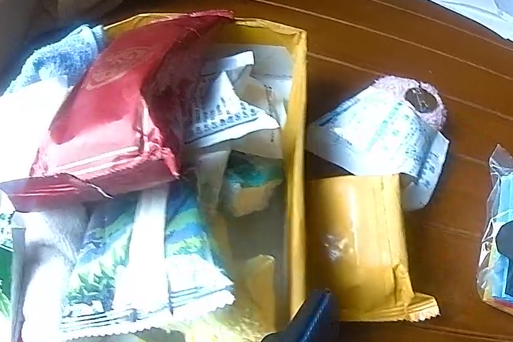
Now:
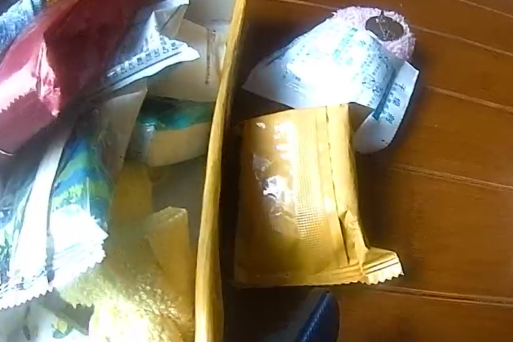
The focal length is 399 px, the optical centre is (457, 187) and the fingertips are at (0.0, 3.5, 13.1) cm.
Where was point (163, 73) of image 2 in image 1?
[246, 136]
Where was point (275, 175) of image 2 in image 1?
[340, 230]
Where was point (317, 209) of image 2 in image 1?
[375, 260]
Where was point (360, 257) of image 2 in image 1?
[406, 300]
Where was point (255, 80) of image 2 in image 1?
[311, 140]
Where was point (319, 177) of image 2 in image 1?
[376, 234]
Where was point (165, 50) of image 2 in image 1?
[245, 114]
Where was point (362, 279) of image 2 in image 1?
[406, 317]
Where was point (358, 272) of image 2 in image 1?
[403, 312]
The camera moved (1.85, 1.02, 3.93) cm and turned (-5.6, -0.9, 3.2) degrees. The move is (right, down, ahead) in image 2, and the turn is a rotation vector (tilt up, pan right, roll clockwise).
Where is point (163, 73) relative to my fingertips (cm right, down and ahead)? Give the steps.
In image 1: (246, 136)
Lens distortion: too large to triangulate
Depth ≈ 11.6 cm
Right of the camera ≈ -11.1 cm
Down from the camera ≈ -4.3 cm
From the fingertips = (right, down, depth) − fingertips = (-11.1, -4.3, 11.6) − (0.0, 3.5, 13.1) = (-11.1, -7.8, -1.5) cm
Between the fingers? no
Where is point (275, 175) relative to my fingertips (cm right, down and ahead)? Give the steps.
In image 1: (340, 230)
Lens distortion: too large to triangulate
Depth ≈ 14.2 cm
Right of the camera ≈ -7.0 cm
Down from the camera ≈ -0.5 cm
From the fingertips = (right, down, depth) − fingertips = (-7.0, -0.5, 14.2) − (0.0, 3.5, 13.1) = (-7.0, -4.0, 1.1) cm
Between the fingers? no
